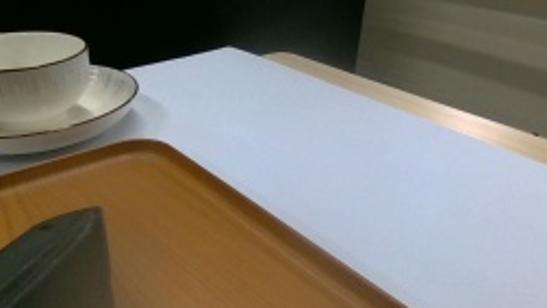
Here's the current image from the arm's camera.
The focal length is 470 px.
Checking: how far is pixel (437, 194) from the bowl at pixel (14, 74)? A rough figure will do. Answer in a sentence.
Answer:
The bowl at pixel (14, 74) lies at a distance from pixel (437, 194) of about 33 cm.
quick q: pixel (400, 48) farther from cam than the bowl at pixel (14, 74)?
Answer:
yes
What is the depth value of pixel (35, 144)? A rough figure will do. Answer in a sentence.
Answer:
Relative to the camera, pixel (35, 144) sits at a depth of 37 cm.
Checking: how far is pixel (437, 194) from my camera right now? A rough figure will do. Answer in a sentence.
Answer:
Pixel (437, 194) is at a depth of 34 cm.
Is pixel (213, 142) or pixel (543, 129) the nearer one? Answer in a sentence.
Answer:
Of pixel (213, 142) and pixel (543, 129), the camera is closer to pixel (213, 142).
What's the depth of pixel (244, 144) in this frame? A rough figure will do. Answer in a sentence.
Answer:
Pixel (244, 144) lies at roughly 42 cm from the camera.
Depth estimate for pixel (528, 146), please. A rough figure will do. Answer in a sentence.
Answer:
The camera sees pixel (528, 146) at a depth of 46 cm.
